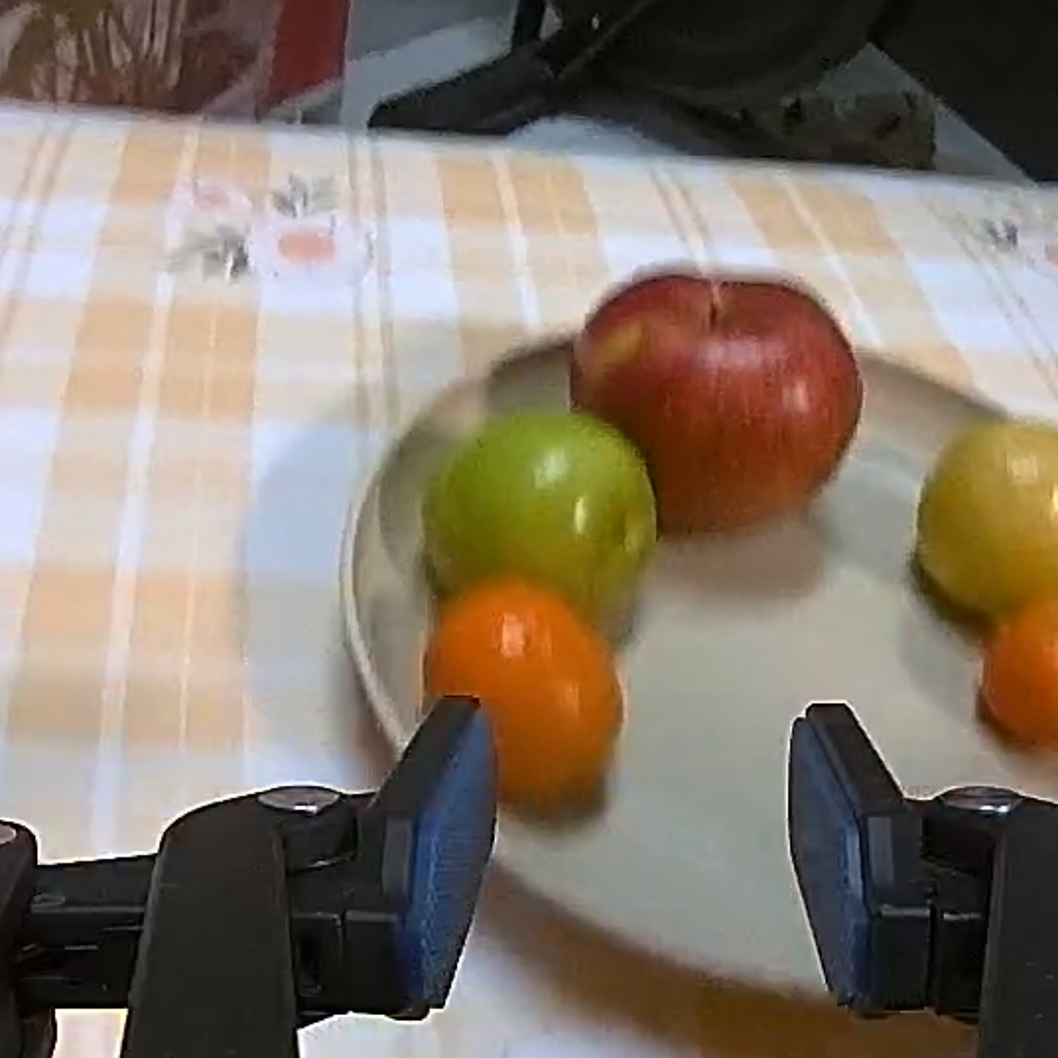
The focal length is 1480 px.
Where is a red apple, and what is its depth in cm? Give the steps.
Location: (735, 381)
Opposite edges: (643, 279), (807, 503)
Size in the image = sqrt((807 - 643)^2 + (503 - 279)^2) = 278 px
Actual size: about 6.3 cm
Depth = focal length * actual size / size in the image = 1480 * 6.3 / 278 = 33.5 cm
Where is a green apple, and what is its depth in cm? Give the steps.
Location: (548, 497)
Opposite edges: (428, 488), (656, 530)
Size in the image = sqrt((656 - 428)^2 + (530 - 488)^2) = 232 px
Actual size: about 4.8 cm
Depth = focal length * actual size / size in the image = 1480 * 4.8 / 232 = 30.6 cm
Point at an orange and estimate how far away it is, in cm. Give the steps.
Location: (517, 649)
Opposite edges: (460, 593), (602, 785)
Size in the image = sqrt((602 - 460)^2 + (785 - 593)^2) = 239 px
Actual size: about 4.6 cm
Depth = focal length * actual size / size in the image = 1480 * 4.6 / 239 = 28.5 cm
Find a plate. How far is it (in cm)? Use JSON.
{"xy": [745, 631], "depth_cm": 33.0}
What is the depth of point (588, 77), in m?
1.561
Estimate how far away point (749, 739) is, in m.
0.305
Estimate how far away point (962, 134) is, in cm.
153.4
